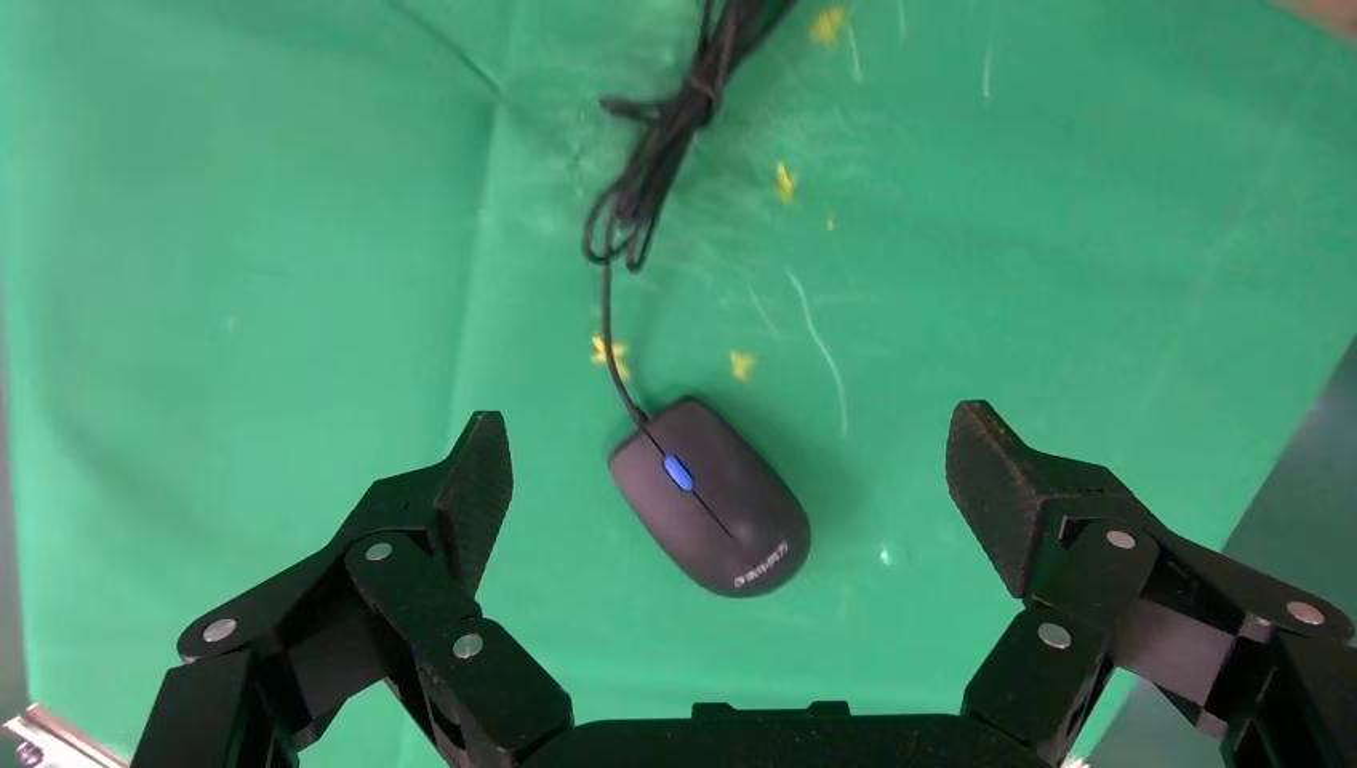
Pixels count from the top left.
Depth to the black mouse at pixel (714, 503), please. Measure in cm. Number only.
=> 29.5
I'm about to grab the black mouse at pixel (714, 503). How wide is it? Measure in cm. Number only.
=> 5.7
